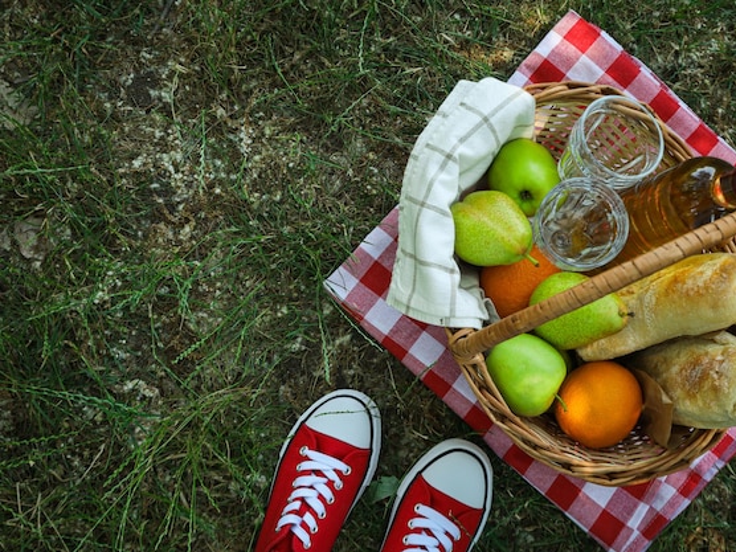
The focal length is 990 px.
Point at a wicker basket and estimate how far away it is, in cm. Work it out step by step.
Position in the image: (543, 428)
Endpoints: (583, 475), (614, 90)
Span in pixels = √((614 − 583)² + (475 − 90)²) = 386 px
Physical span ≈ 33.3 cm
Distance = focal length × physical span ÷ span in pixels = 990 × 33.3 ÷ 386 = 85.4 cm
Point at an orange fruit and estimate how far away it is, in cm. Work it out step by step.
Position in the image: (598, 404)
Endpoints: (568, 434), (630, 372)
Span in pixels = √((630 − 568)² + (434 − 372)²) = 88 px
Physical span ≈ 7.6 cm
Distance = focal length × physical span ÷ span in pixels = 990 × 7.6 ÷ 88 = 85.5 cm
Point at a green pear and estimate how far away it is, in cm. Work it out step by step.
Position in the image: (579, 318)
Endpoints: (530, 301), (624, 326)
Span in pixels = √((624 − 530)² + (326 − 301)²) = 97 px
Physical span ≈ 8.4 cm
Distance = focal length × physical span ÷ span in pixels = 990 × 8.4 ÷ 97 = 85.7 cm
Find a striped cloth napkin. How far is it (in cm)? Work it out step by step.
Position in the image: (442, 187)
Endpoints: (418, 319), (485, 78)
Span in pixels = √((485 − 418)² + (319 − 78)²) = 250 px
Physical span ≈ 21.5 cm
Distance = focal length × physical span ÷ span in pixels = 990 × 21.5 ÷ 250 = 85.1 cm
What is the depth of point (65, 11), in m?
1.079
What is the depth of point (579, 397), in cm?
86.4
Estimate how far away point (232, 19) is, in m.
1.078
